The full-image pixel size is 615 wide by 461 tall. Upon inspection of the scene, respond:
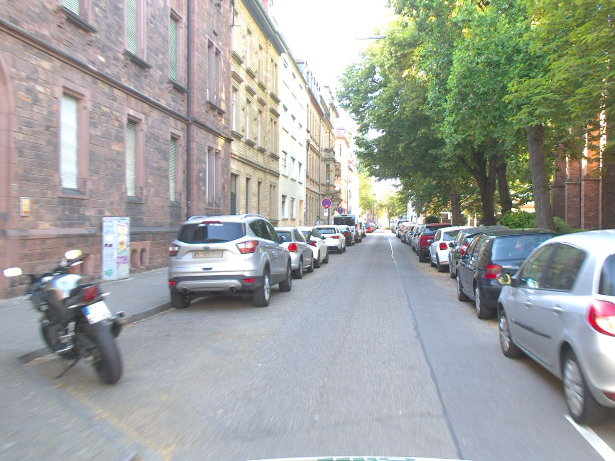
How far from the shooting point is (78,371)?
662cm

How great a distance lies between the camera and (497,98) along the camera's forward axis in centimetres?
1830

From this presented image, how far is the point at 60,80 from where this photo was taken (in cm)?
1287

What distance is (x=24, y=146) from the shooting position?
11672mm

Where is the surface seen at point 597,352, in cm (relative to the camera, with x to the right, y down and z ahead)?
(221, 89, 467)

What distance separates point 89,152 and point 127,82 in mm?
2787

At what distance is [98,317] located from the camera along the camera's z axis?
5935 millimetres

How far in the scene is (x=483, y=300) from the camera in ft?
34.2

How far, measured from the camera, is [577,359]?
5063mm

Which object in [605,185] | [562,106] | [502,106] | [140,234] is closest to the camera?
[562,106]

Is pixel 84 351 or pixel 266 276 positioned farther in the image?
pixel 266 276

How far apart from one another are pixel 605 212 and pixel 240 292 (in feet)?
90.0

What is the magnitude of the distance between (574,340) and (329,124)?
218 ft

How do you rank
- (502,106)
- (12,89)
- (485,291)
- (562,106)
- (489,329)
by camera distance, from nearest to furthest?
(489,329) < (485,291) < (12,89) < (562,106) < (502,106)

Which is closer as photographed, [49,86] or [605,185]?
[49,86]

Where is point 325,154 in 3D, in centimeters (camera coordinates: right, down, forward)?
(196, -781, 6695)

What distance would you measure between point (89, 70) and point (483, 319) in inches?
386

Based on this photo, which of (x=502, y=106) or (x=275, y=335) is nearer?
(x=275, y=335)

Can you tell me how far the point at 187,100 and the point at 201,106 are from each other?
2.71 ft

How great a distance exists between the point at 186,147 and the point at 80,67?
24.2 ft

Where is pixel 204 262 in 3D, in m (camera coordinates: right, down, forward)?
(-1.83, 0.55, 11.14)

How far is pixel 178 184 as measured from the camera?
2051cm

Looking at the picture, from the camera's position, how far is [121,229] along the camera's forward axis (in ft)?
48.4
